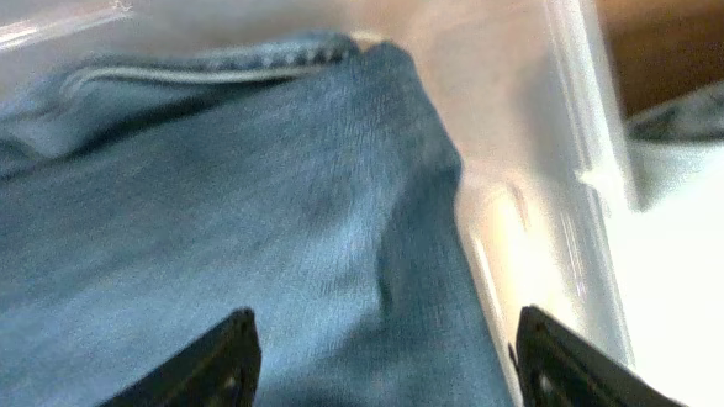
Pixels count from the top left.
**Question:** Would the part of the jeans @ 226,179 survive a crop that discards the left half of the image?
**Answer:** no

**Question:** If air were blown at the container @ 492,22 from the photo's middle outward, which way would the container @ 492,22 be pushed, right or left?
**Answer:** right

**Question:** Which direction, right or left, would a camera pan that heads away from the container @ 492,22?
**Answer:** left

